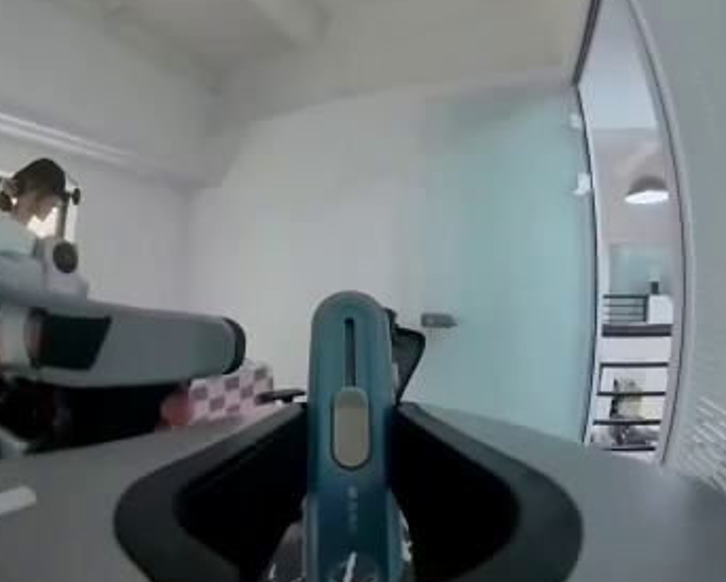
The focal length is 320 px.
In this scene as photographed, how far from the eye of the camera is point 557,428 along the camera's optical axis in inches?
63.25

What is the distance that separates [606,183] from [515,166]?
3.971ft

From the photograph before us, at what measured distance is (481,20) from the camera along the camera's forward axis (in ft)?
5.667

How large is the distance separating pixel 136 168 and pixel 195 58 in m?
1.377

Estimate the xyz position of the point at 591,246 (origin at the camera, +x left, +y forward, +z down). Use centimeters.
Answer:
(-125.3, 152.2, -21.5)

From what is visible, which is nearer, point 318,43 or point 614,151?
point 614,151

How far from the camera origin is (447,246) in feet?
5.994

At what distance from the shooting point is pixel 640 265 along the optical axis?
194.8 centimetres

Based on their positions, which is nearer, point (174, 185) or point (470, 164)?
point (470, 164)

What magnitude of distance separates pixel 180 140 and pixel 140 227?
35.66 inches

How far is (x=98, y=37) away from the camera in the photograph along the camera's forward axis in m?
1.669

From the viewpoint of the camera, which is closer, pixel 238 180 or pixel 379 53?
pixel 379 53

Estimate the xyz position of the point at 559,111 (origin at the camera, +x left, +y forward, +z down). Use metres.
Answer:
(-1.185, 1.539, -1.041)

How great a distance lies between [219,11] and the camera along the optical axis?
1.979 meters

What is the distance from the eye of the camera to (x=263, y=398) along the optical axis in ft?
5.271

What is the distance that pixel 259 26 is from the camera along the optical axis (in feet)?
7.243

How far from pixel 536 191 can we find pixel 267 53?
8.895ft
